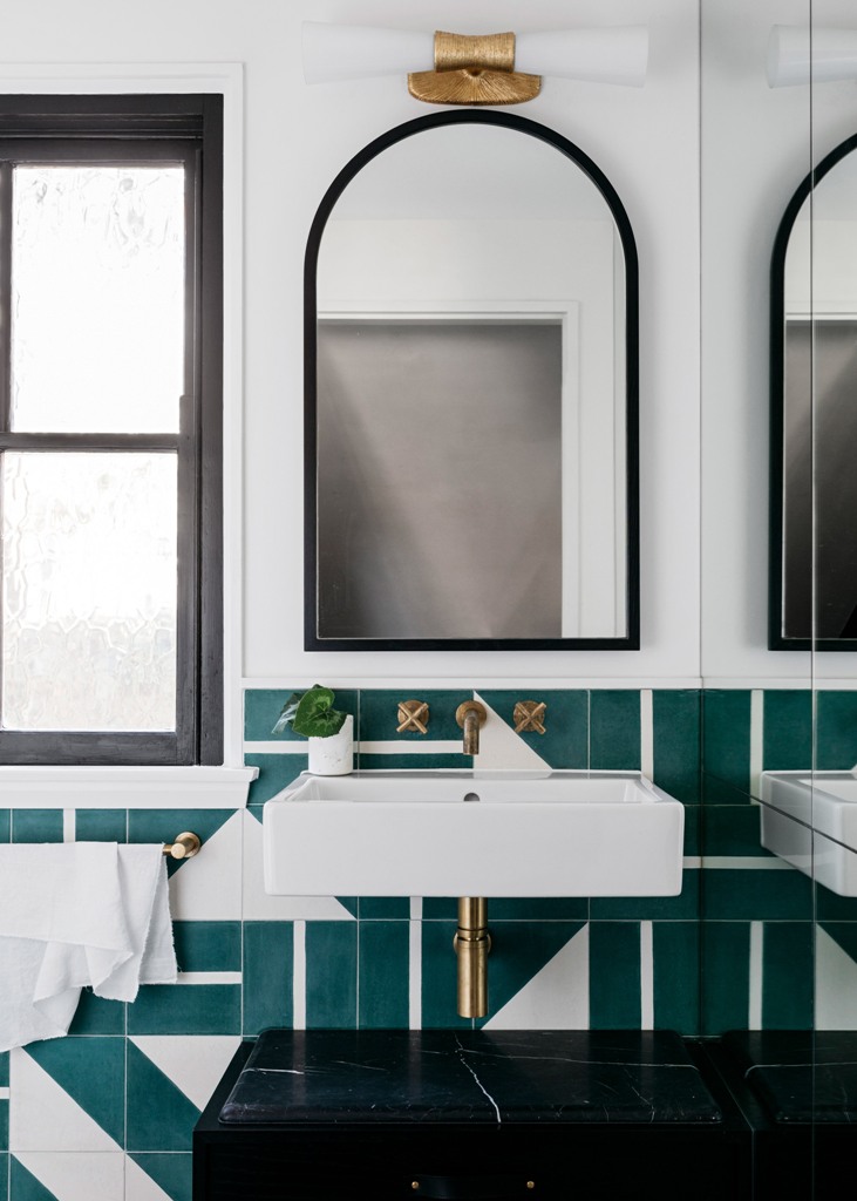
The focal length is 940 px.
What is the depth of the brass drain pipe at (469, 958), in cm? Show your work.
Edges: (471, 897), (471, 1019)
Real span ~ 20.4 cm
Apparent span = 1019 - 897 = 122 px
Depth = focal length * real span / apparent span = 940 * 20.4 / 122 = 157.2 cm
